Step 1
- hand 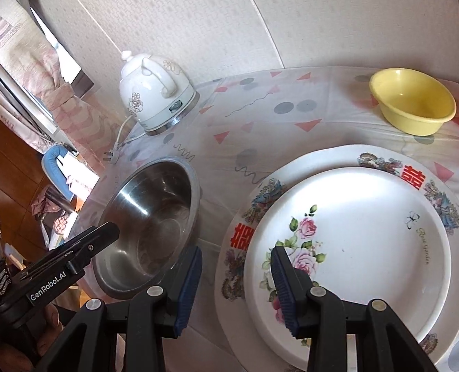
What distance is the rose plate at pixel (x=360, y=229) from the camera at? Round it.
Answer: Its depth is about 6 inches.
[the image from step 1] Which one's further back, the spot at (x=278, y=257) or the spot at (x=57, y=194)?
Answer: I'd go with the spot at (x=57, y=194).
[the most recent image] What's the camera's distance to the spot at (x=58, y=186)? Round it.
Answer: Roughly 48 inches.
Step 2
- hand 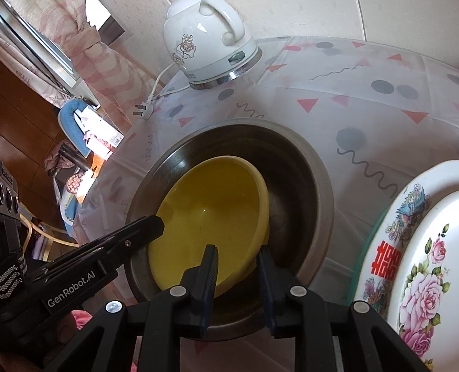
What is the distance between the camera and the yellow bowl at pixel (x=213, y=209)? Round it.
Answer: Maybe 7 inches.
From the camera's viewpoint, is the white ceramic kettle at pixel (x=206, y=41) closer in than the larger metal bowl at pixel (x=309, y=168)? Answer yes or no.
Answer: no
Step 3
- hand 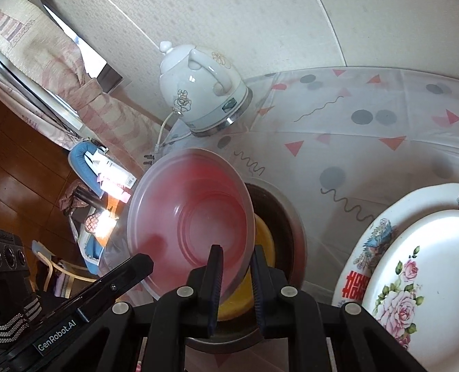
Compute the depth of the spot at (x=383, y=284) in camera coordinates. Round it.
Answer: The depth is 5 inches.
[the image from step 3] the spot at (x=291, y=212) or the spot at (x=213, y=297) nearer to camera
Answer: Pretty sure it's the spot at (x=213, y=297).
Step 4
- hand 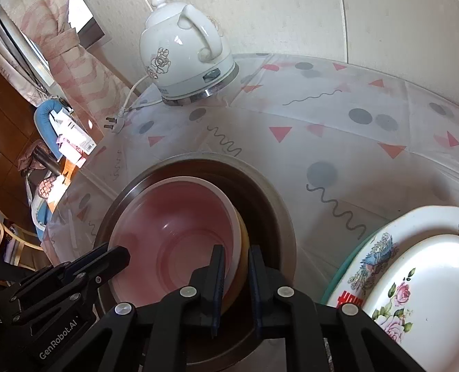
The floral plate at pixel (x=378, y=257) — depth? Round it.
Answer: 4 inches.
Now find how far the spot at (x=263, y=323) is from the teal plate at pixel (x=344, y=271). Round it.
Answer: Somewhere around 3 inches.
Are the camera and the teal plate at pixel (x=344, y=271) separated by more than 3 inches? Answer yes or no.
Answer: yes
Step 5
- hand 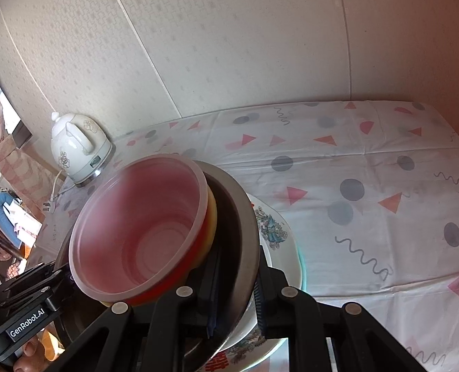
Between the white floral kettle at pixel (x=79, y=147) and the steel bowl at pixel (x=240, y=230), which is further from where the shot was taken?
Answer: The white floral kettle.
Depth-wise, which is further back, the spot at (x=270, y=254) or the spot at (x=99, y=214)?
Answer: I think the spot at (x=270, y=254).
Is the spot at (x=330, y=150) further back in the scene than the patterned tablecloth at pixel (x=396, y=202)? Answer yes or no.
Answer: yes
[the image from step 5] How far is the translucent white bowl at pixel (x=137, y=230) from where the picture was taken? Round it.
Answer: The translucent white bowl at pixel (x=137, y=230) sits about 7 inches away.
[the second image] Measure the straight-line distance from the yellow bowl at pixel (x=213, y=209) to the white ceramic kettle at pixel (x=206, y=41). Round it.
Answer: roughly 10 inches
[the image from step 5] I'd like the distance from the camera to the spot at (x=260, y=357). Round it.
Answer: 5 inches or so.
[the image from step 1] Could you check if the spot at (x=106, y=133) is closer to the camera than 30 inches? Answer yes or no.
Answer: yes
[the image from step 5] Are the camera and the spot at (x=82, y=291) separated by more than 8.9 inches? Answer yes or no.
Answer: no
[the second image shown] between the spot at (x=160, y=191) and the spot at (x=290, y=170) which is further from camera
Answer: The spot at (x=160, y=191) is farther.
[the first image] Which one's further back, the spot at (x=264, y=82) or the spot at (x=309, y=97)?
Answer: the spot at (x=264, y=82)
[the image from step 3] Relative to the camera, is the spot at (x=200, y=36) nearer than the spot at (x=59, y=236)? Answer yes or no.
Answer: yes
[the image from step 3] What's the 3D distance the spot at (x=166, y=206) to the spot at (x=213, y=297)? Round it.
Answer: It's about 5 inches.
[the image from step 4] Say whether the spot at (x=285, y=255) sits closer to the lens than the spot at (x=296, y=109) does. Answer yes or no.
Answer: yes
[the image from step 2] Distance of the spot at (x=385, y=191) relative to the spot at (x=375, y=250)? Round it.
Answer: I get 3 inches.
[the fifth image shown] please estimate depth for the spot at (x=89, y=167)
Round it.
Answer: It's about 17 inches away.
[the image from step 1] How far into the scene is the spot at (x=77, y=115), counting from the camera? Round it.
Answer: About 20 inches from the camera.
